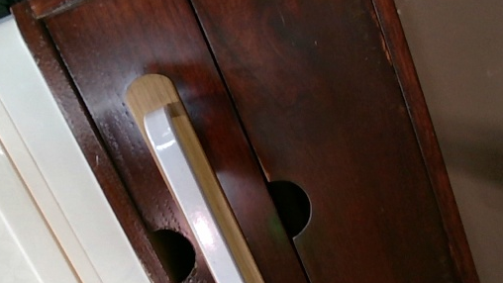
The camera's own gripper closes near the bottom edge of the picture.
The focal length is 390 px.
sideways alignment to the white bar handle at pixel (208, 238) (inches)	0.3 left
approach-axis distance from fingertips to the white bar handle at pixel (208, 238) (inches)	2.1
